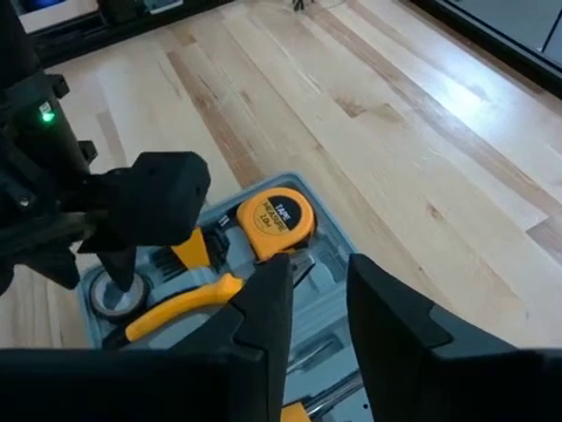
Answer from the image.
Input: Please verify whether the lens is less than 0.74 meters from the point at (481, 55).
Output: yes
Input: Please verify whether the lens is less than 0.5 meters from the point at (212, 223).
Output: yes
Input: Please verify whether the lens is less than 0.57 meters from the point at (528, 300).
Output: yes
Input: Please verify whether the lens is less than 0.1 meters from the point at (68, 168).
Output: no
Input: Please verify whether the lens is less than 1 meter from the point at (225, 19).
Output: yes
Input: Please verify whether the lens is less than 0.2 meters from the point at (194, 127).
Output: no
